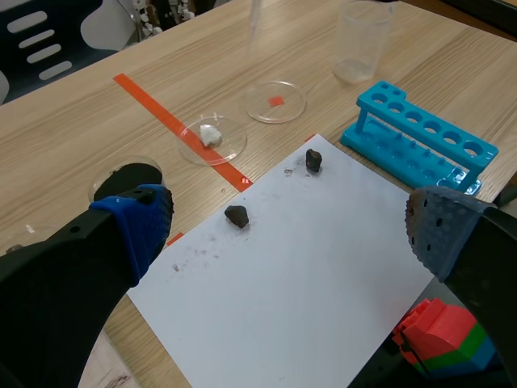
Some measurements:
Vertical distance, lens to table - 309 millimeters
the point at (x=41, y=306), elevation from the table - 244 millimeters
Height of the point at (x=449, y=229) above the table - 227 millimeters
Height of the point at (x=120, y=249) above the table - 226 millimeters
